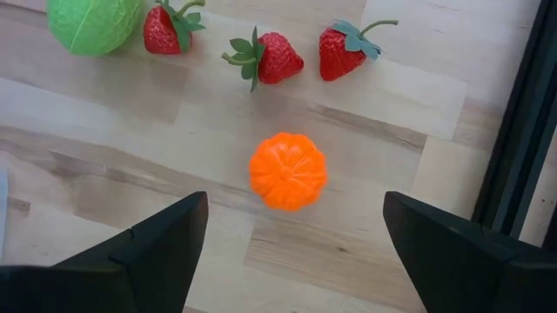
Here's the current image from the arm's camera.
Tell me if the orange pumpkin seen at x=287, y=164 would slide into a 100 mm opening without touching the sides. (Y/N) Y
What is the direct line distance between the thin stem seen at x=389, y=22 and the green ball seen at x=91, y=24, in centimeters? Approximately 19.7 cm
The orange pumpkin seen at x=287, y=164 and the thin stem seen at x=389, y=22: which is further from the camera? The thin stem
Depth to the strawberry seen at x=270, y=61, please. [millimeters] Approximately 179 mm
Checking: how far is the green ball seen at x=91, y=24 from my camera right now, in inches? Approximately 6.7 in
